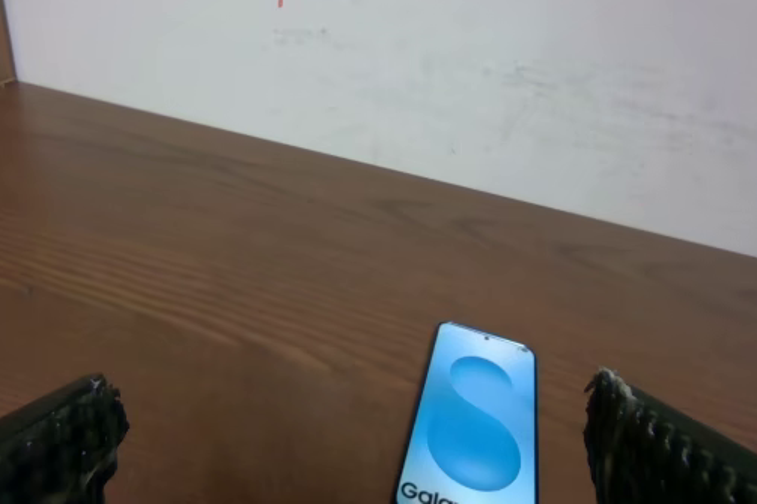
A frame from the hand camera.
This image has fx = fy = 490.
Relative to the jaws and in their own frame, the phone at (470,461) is 6 cm right, 16 cm down and 12 cm forward.
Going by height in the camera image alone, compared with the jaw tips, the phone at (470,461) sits lower.
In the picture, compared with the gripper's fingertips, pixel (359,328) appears higher.
